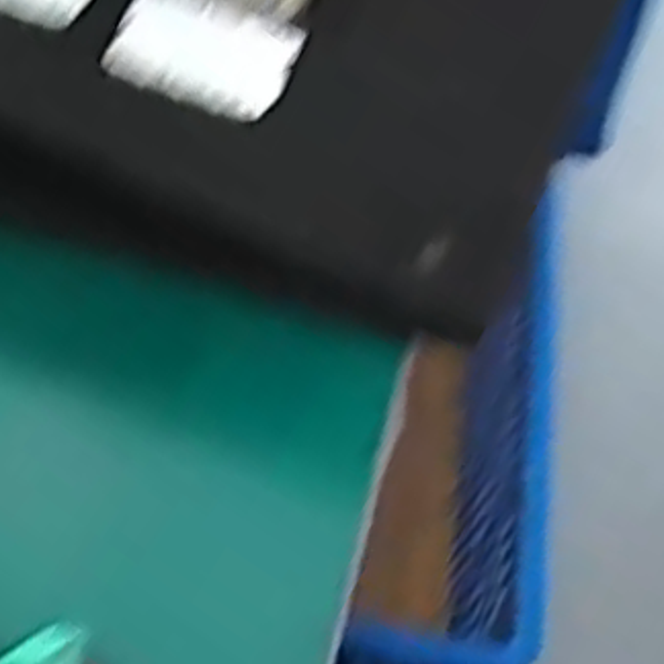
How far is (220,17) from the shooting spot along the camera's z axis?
0.46 m

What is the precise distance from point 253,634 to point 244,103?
10.43 inches

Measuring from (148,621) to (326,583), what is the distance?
0.09m

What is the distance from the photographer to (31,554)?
58.4cm

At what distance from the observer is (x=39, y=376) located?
56.6 cm

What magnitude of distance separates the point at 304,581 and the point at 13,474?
14.8 centimetres

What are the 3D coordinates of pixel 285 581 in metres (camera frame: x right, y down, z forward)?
(-0.022, 0.117, 0.577)

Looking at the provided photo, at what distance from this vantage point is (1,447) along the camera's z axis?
0.57 meters

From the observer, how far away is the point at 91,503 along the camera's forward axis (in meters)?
0.58

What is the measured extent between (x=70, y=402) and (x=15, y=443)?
0.03 metres

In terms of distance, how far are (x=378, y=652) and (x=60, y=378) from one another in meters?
0.31

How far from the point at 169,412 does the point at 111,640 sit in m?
0.12

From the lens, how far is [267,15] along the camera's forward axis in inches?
18.03

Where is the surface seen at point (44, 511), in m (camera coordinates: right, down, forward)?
(-0.139, 0.087, 0.580)

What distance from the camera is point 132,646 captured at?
59.4cm

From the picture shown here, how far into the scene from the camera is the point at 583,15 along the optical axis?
2.805 feet

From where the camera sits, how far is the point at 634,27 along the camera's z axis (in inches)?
57.35

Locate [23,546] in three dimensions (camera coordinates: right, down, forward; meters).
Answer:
(-0.150, 0.104, 0.583)
